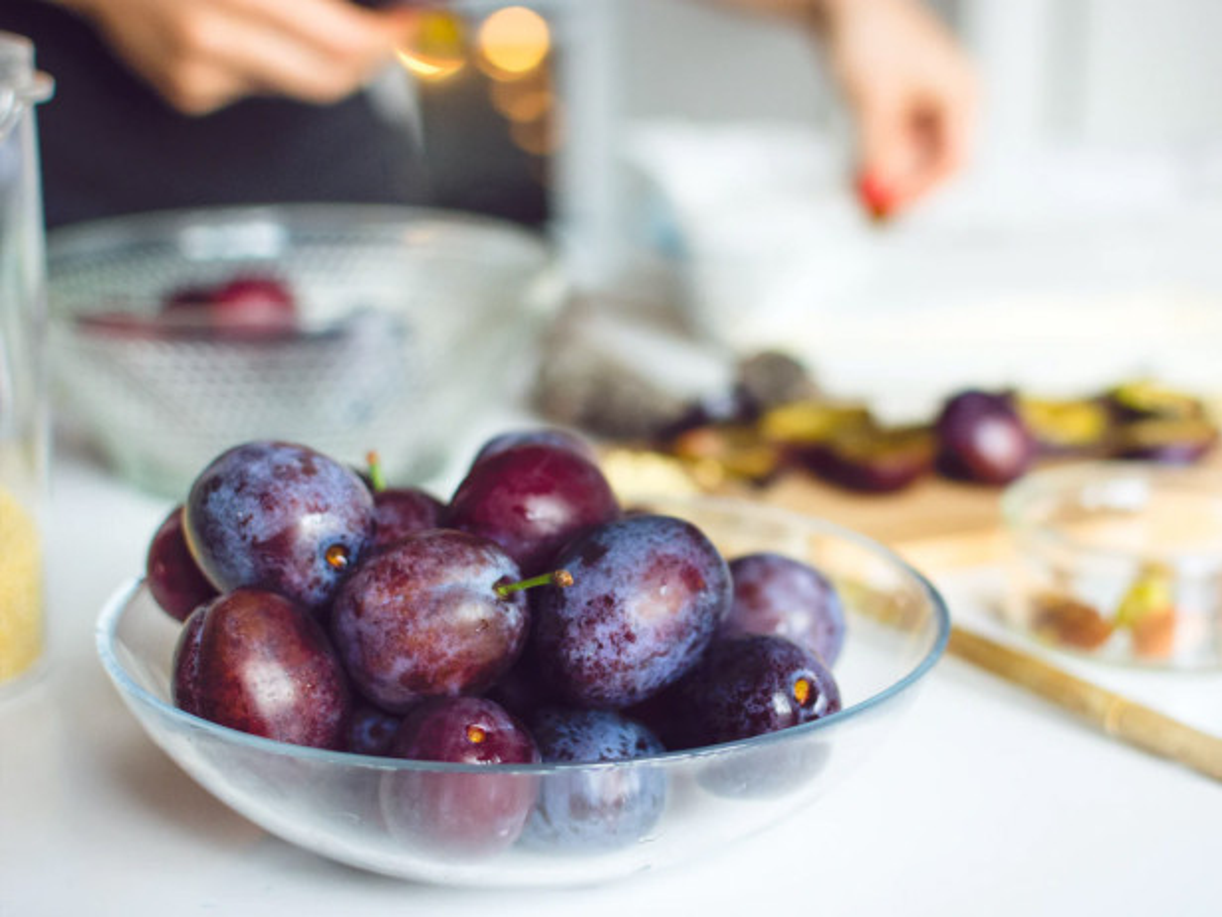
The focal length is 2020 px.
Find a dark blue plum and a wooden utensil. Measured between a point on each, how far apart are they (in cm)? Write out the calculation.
Dark blue plum: pixel (629, 610), depth ≈ 45.5 cm
Wooden utensil: pixel (1113, 713), depth ≈ 55.4 cm
Difference in the image plane ≈ 13.5 cm
Depth difference = 55.4 - 45.5 = 9.9 cm
Distance = √(difference in the image plane² + depth difference²) = √(13.5² + 9.9²) = 16.7 cm
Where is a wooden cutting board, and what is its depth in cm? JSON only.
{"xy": [978, 511], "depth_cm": 73.9}
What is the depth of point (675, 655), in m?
0.462
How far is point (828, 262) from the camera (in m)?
1.019
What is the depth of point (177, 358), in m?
0.719
